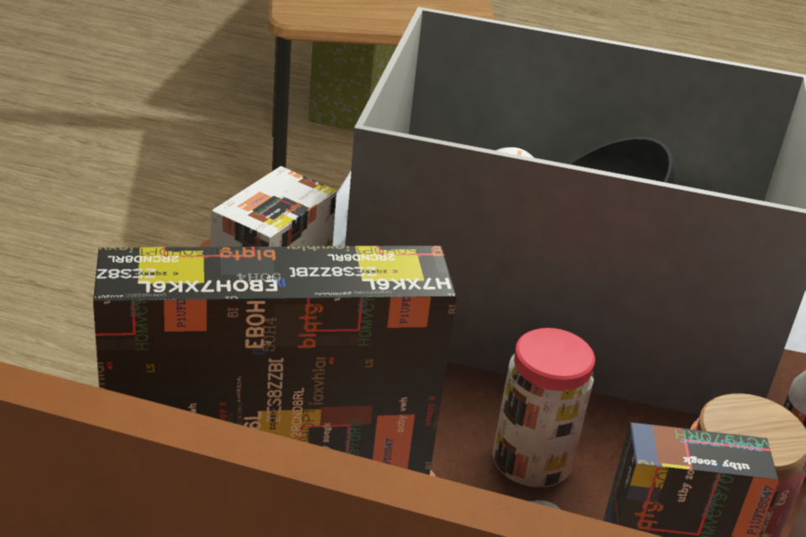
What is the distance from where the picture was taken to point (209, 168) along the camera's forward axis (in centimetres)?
264.7

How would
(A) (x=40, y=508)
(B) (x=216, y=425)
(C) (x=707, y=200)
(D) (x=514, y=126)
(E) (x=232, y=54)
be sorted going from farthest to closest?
(E) (x=232, y=54), (D) (x=514, y=126), (C) (x=707, y=200), (A) (x=40, y=508), (B) (x=216, y=425)

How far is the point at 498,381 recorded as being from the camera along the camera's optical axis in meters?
1.063

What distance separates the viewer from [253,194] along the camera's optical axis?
99.6 cm

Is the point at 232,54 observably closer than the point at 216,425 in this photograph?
No

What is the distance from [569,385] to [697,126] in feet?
1.303

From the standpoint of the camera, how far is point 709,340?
3.298 ft

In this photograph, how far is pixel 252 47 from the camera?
3.161m

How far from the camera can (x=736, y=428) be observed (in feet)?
2.757

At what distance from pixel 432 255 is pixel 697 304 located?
361 millimetres

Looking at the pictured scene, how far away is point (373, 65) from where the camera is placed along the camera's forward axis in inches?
107.89

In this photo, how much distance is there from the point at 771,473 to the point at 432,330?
247mm

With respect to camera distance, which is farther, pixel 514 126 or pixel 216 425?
pixel 514 126

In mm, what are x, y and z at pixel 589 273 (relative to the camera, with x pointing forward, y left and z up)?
(993, -156, -5)

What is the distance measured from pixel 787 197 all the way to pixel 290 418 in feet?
1.895

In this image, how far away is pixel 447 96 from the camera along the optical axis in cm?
121.4

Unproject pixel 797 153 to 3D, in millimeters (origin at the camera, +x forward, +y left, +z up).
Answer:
(1080, -357, 104)

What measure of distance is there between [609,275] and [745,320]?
11.8 cm

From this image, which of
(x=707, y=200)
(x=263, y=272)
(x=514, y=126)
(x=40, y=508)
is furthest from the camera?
(x=514, y=126)

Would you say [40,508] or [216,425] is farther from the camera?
[40,508]

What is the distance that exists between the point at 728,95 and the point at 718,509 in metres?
0.509

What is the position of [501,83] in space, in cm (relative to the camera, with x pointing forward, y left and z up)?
(119.3, -9.9, 18.5)

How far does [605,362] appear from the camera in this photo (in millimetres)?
1041
